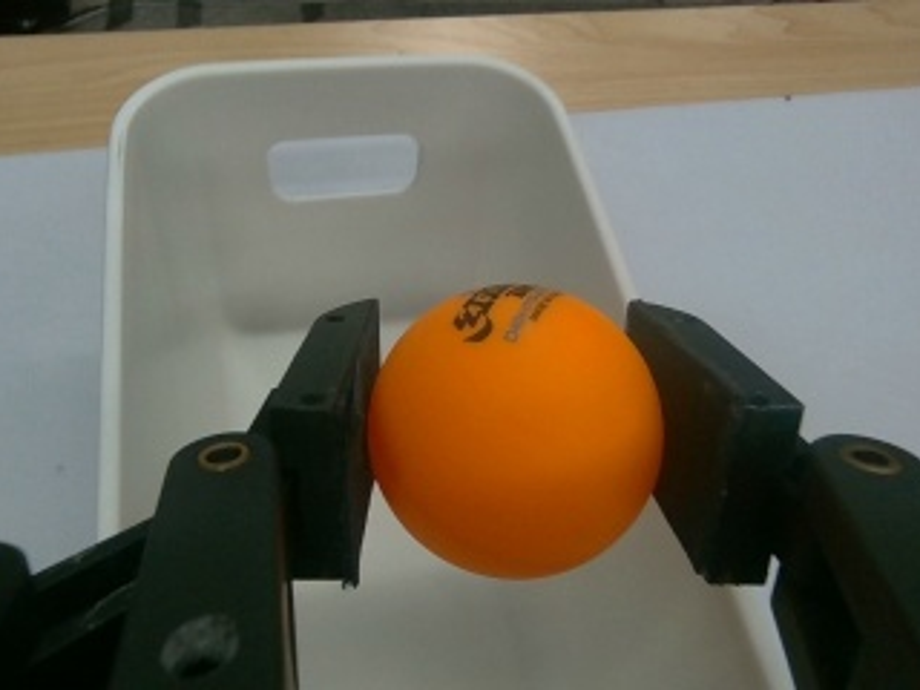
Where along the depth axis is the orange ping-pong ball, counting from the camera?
0.077m
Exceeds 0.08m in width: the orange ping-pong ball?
no
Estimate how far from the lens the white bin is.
0.165m
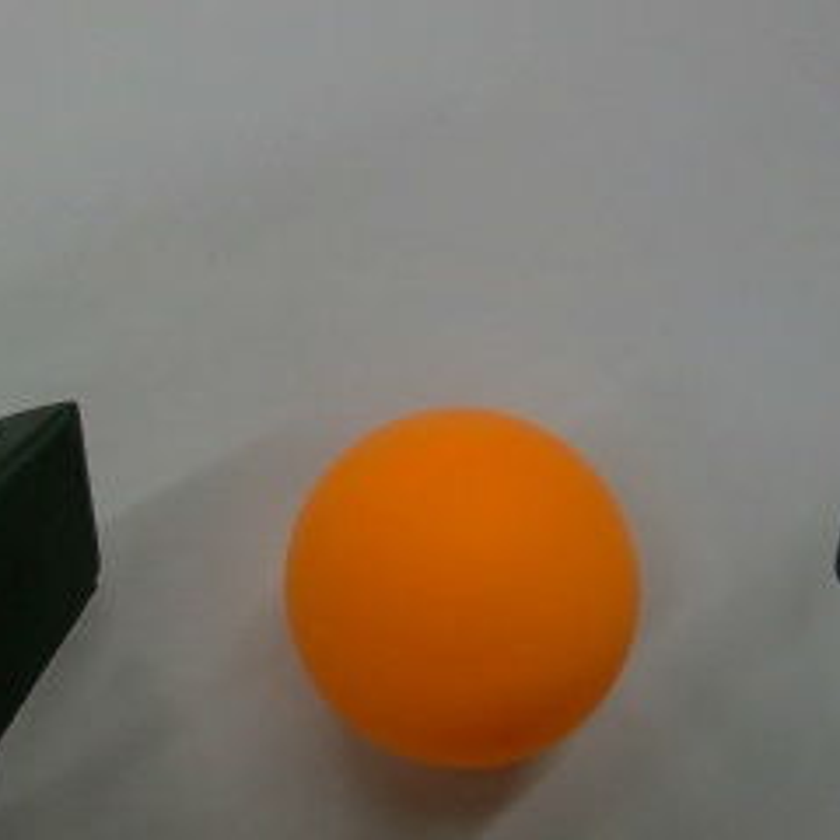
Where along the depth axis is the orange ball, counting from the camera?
0.074m
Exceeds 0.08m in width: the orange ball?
no
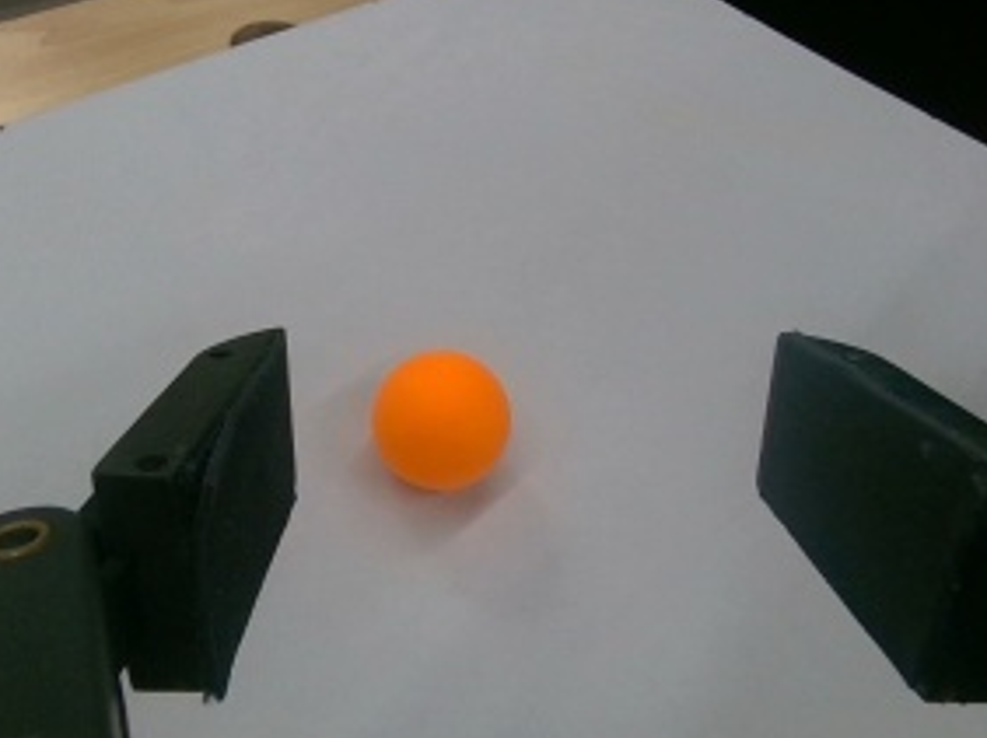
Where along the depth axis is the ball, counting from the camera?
0.206m
